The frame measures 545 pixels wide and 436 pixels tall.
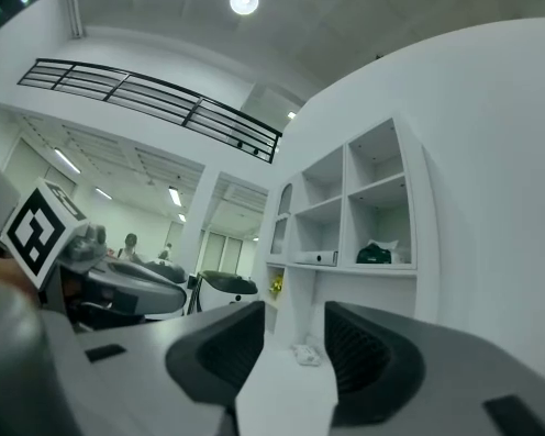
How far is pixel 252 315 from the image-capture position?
3.47 inches

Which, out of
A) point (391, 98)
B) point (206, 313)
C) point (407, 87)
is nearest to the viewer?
point (206, 313)

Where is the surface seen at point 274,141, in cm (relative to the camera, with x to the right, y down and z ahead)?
(1.5, -146.8, 300.8)

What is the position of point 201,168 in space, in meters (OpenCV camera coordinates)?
(-1.053, -0.727, 2.334)

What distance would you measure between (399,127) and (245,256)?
662.6 cm

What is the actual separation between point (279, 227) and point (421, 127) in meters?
1.040

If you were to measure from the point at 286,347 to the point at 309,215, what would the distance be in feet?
2.674

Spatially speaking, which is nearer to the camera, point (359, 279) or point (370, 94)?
point (359, 279)

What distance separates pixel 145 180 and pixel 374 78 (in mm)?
4571

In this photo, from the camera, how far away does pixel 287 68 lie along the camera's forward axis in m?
2.732

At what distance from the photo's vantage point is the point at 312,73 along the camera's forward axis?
2.700 meters

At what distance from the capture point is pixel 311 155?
5.225 ft

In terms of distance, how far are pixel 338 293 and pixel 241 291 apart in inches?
34.65

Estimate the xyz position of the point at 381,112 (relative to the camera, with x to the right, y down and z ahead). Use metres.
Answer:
(0.716, -0.716, 0.863)

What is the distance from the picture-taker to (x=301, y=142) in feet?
6.406

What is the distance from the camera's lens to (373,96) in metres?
0.971

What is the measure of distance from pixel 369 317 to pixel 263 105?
176.02 inches

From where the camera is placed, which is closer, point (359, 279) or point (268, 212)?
point (359, 279)

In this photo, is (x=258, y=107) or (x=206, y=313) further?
(x=258, y=107)

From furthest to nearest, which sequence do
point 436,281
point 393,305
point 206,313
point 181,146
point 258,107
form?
point 258,107
point 181,146
point 393,305
point 436,281
point 206,313

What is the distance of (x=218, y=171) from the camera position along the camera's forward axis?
7.503ft

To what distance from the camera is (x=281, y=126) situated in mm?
3627

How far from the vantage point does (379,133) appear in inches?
24.78
